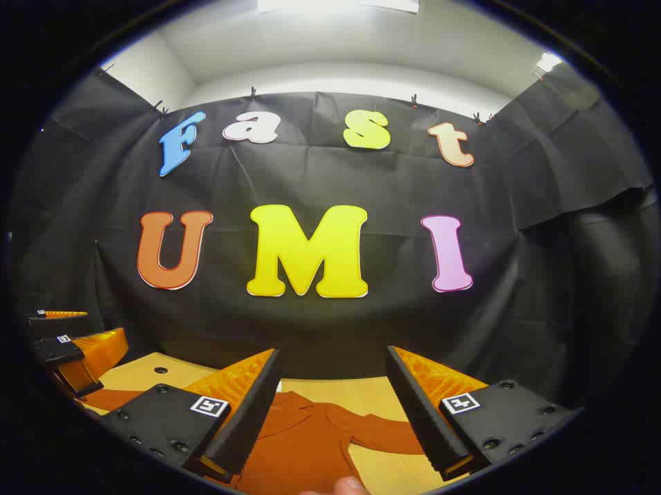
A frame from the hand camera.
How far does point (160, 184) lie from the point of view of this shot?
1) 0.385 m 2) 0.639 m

2)

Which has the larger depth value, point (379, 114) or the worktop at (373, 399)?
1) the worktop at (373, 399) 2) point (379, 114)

2)

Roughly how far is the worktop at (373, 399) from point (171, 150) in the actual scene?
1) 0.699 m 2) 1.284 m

2)

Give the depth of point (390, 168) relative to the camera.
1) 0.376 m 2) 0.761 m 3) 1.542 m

2)

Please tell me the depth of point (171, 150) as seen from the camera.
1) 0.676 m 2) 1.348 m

1)

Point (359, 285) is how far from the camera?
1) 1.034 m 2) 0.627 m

2)

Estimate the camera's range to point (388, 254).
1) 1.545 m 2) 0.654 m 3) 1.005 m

2)

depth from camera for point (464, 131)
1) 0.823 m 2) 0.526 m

1)

